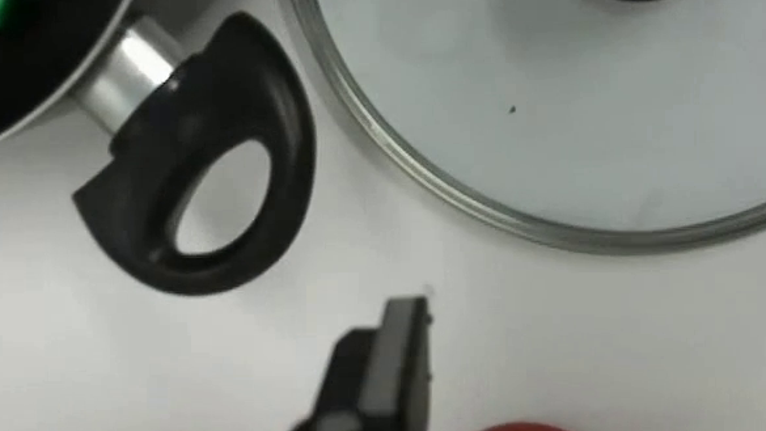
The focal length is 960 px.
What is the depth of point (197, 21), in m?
0.354
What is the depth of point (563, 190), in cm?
36.1
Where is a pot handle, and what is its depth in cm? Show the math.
Location: (228, 100)
Endpoints: (194, 55), (194, 294)
Apparent span = 294 − 55 = 239 px
Physical span ≈ 6.6 cm
Depth = focal length × physical span ÷ apparent span = 960 × 6.6 ÷ 239 = 26.5 cm
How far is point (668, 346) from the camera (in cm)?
37.7
